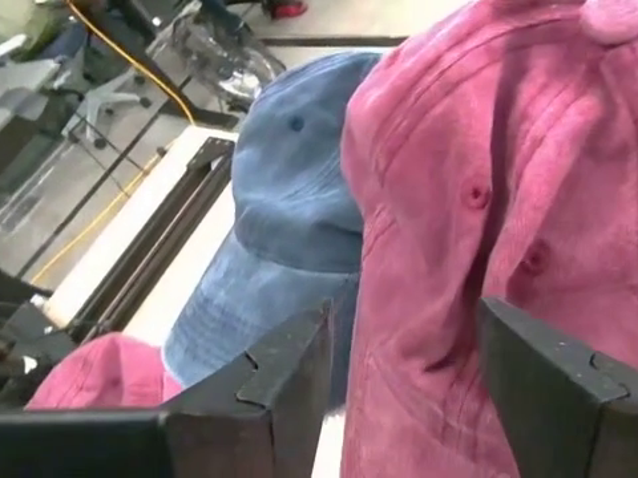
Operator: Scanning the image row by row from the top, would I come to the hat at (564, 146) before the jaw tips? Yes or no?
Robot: Yes.
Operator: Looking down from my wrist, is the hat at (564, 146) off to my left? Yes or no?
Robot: no
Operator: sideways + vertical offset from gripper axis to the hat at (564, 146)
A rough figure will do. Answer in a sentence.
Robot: The gripper should go 4 cm to the right and 4 cm up.
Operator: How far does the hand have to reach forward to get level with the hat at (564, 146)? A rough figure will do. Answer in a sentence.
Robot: Along the gripper's pointing direction, the hat at (564, 146) lies ahead of the fingertips by 3 cm.
